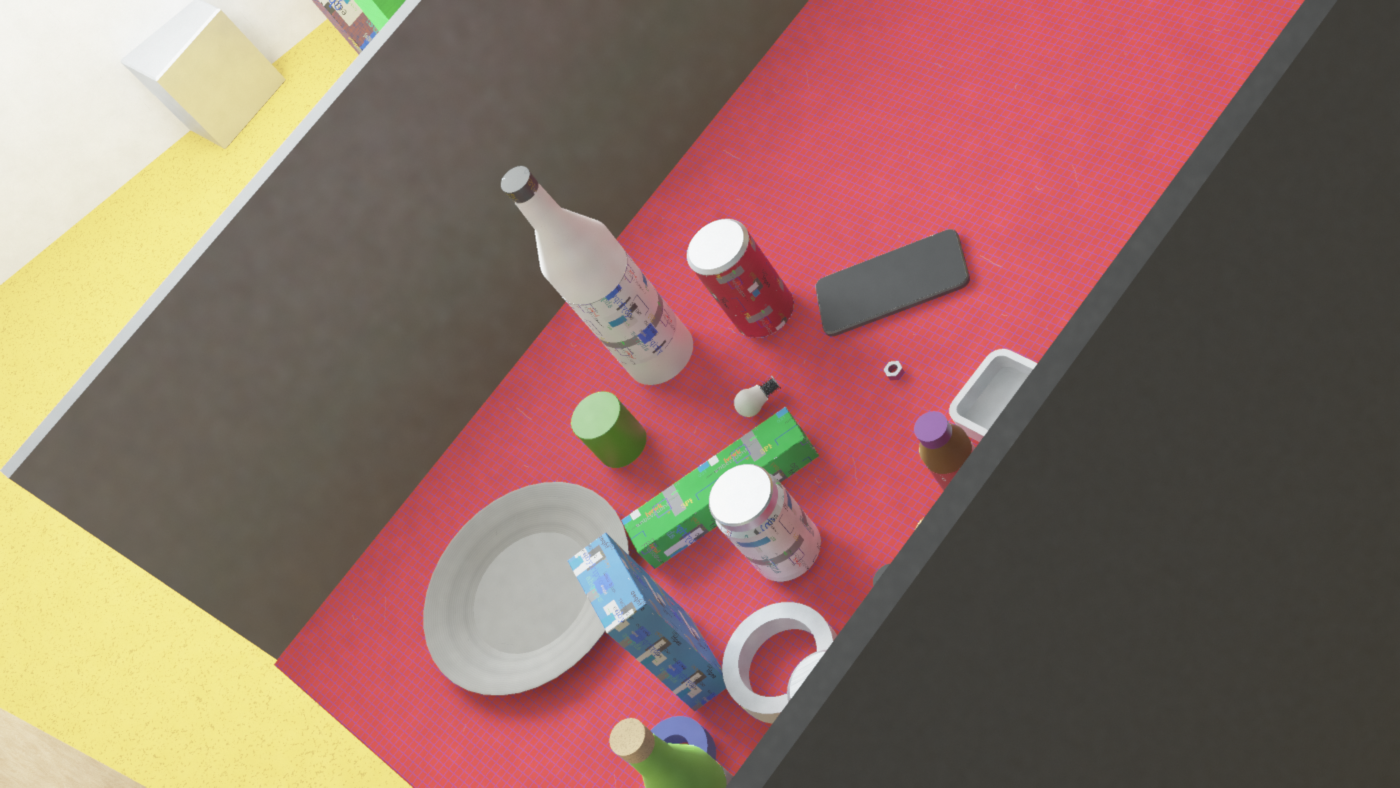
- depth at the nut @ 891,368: 1.74 meters.
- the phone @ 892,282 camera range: 1.79 meters.
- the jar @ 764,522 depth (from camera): 1.59 meters.
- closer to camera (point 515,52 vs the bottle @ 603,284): The bottle @ 603,284.
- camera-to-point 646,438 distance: 1.83 meters.
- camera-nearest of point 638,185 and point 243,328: Point 243,328.
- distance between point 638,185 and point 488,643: 0.71 meters.
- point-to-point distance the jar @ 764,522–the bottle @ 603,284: 0.30 meters.
